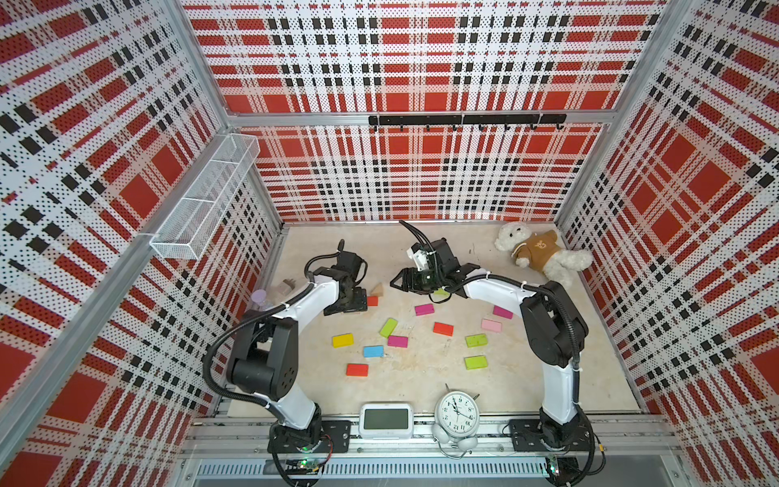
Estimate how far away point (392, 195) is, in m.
1.196
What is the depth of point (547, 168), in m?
1.089
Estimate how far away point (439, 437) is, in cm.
71.6
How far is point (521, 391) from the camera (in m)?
0.840
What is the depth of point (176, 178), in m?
0.735
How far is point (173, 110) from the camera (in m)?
0.726
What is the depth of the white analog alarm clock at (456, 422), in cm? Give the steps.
Edges: (435, 418), (478, 425)
Physical size ≈ 10.6 cm
Size in the image = √((478 − 435)² + (425 − 418)²) = 44 px
Focal length ≈ 300 px
Depth = focal length × physical size / size in the image = 300 × 10.6 / 44 = 72.3 cm
